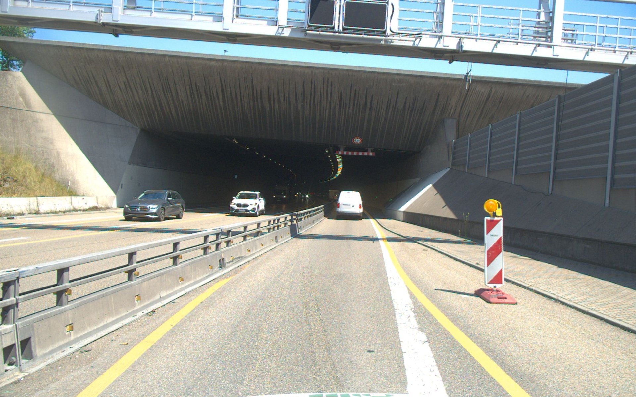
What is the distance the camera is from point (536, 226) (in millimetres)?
18222

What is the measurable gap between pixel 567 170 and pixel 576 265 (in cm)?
495

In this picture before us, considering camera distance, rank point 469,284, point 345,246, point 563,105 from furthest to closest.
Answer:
1. point 563,105
2. point 345,246
3. point 469,284

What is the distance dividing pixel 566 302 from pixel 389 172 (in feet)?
167

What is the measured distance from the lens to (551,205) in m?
18.8

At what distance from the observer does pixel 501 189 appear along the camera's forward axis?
964 inches

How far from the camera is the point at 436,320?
7017mm

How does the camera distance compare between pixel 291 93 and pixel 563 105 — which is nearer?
pixel 563 105

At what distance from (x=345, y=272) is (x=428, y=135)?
1155 inches

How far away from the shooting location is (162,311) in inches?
276

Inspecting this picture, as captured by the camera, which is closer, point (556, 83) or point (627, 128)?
point (627, 128)

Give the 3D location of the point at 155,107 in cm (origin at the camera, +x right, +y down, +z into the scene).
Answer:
(-1217, -607, 3873)

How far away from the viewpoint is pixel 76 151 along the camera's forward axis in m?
36.3

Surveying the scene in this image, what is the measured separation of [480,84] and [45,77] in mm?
29230

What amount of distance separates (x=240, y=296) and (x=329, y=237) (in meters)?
13.2

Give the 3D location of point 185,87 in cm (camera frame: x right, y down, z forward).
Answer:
(-944, -708, 3671)

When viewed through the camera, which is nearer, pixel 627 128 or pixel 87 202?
pixel 627 128

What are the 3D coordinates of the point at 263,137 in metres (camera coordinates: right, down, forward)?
(-4.51, -4.18, 40.54)

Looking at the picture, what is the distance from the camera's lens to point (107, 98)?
38163 mm

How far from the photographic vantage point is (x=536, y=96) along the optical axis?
3530cm

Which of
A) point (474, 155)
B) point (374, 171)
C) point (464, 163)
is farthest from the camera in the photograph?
point (374, 171)

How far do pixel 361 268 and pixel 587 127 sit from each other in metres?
10.3

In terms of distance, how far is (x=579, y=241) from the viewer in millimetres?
15504
